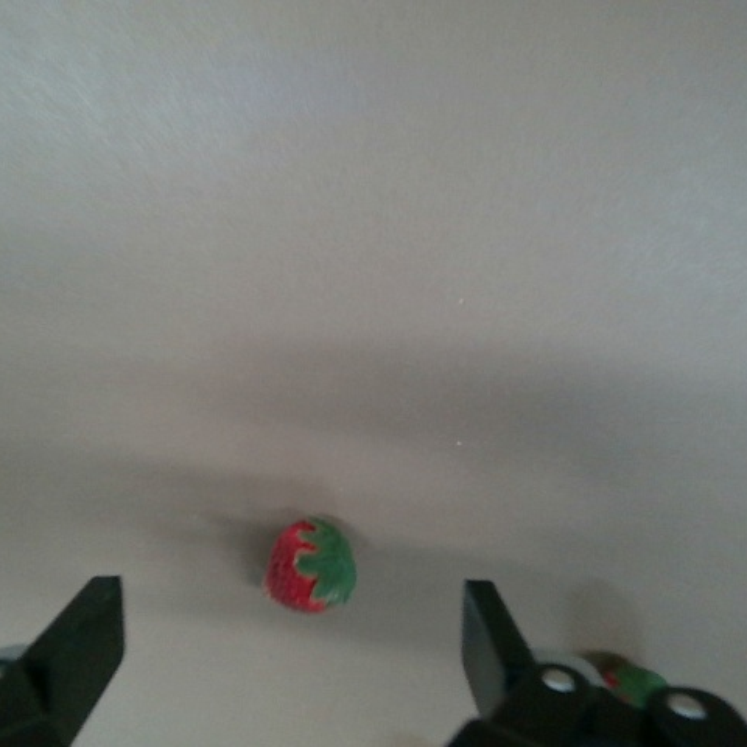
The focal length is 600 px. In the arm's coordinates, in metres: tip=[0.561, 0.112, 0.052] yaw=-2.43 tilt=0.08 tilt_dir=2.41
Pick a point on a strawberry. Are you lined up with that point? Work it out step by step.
Strawberry: at (312, 565)
Where the gripper would land: (303, 534)
Gap right in the image ≈ 0.003 m
Gap up in the image ≈ -0.008 m
Image right, in the arm's axes = (cos(yaw), sin(yaw)) = (cos(-2.43), sin(-2.43)) = (-0.757, -0.653)
Image up, in the arm's axes = (-sin(yaw), cos(yaw)) = (0.653, -0.757)
Move = gap right × image right + gap up × image up = 0.003 × (-0.757, -0.653) + (-0.008) × (0.653, -0.757) = (-0.007, 0.004) m
Target = tip + move = (0.561, 0.112) + (-0.007, 0.004) = (0.554, 0.116) m
Distance to move = √((-0.007)² + 0.004²) = 0.008 m
Lined up (within 0.02 m)? 0.008 < 0.02, so yes
